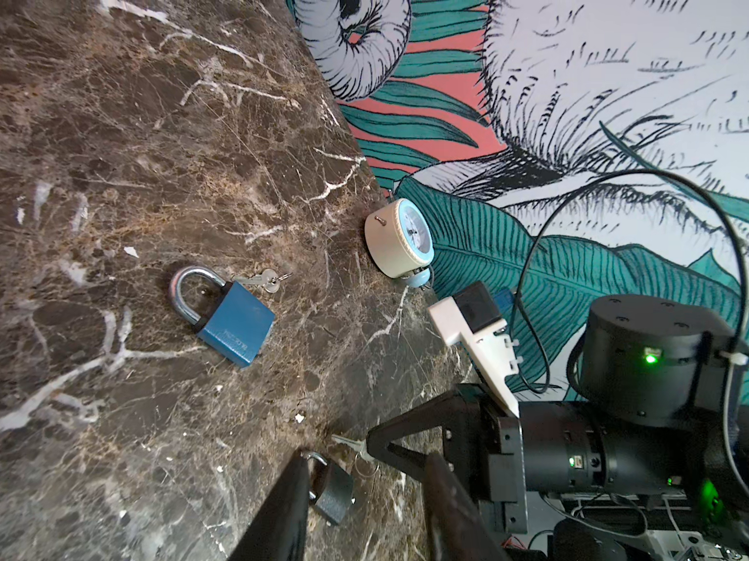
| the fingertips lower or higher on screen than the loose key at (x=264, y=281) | Lower |
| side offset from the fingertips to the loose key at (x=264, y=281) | Left: 7.7 centimetres |
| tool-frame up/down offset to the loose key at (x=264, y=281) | Down: 3.4 centimetres |
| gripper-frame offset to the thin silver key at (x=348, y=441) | Left: 0.9 centimetres; down: 15.2 centimetres; forward: 13.4 centimetres |
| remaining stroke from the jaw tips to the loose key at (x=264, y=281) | 18.5 centimetres |
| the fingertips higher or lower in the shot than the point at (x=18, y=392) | Lower |
